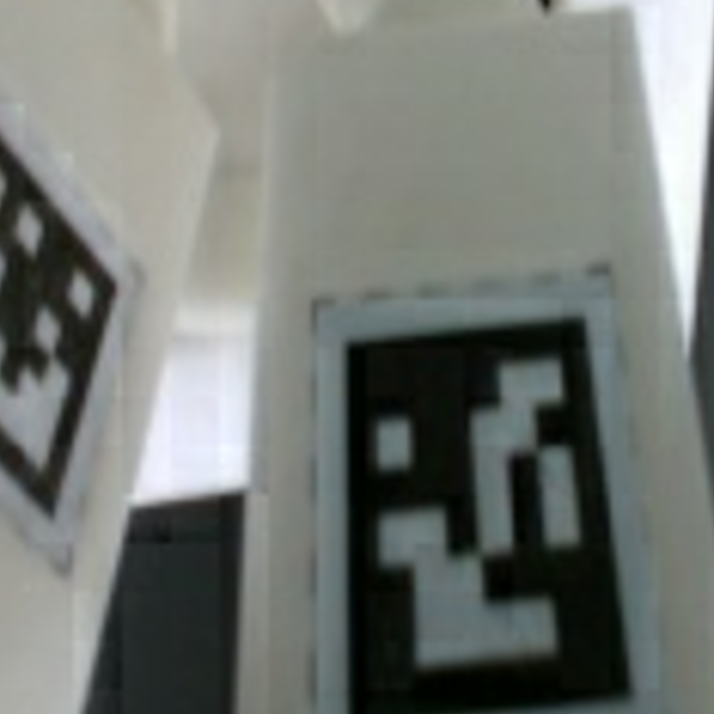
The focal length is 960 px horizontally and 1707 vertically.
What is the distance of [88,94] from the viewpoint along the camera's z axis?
125 mm

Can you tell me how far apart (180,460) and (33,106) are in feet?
0.194

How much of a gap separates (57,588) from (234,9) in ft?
0.218

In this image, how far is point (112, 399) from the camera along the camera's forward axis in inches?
4.69

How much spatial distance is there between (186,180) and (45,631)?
0.041 m

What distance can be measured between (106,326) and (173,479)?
2.14 inches

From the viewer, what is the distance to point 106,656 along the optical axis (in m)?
0.243

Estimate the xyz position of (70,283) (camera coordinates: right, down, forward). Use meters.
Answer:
(-0.034, -0.005, 0.118)

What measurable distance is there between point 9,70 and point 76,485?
2.9 centimetres

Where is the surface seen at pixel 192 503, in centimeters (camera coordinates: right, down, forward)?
(-3.7, 1.9, 21.9)

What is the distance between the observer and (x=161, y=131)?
0.433 ft

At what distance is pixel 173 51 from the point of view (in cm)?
15.9

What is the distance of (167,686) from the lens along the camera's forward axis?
248 mm

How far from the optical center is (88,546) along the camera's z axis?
0.114 metres

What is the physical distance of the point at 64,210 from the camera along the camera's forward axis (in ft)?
0.393

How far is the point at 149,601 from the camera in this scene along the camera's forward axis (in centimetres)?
23.4

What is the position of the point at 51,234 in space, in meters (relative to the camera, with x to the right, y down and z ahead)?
(-0.036, -0.008, 0.118)
